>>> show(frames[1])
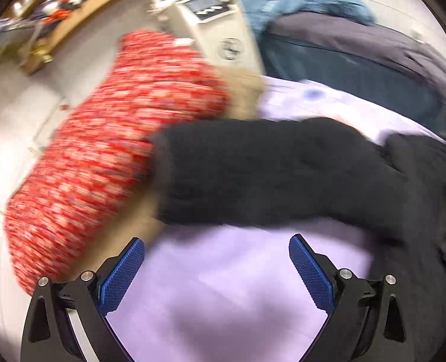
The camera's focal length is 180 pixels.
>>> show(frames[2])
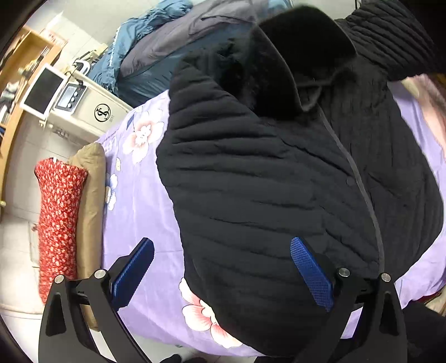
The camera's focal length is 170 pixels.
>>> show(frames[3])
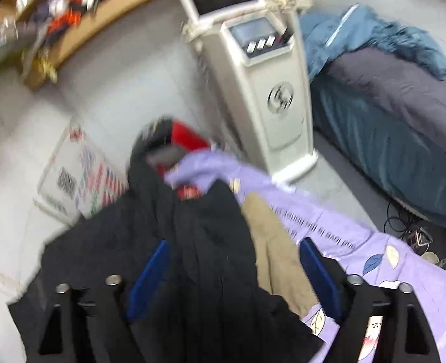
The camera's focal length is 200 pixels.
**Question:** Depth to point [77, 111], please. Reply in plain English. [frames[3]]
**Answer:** It's roughly 40.4 inches from the lens.

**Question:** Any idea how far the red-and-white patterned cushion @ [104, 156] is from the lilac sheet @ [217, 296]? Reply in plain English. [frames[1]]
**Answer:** Best guess: 8.7 inches.

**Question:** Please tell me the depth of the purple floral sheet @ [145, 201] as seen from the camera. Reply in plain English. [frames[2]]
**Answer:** Roughly 13.8 inches from the viewpoint.

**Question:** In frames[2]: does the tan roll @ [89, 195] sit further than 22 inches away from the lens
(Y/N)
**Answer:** N

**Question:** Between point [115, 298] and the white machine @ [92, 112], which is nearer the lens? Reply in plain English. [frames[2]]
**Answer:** The nearer one is point [115, 298].

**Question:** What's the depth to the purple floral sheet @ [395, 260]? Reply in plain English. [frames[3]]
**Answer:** I'd say 10.3 inches.

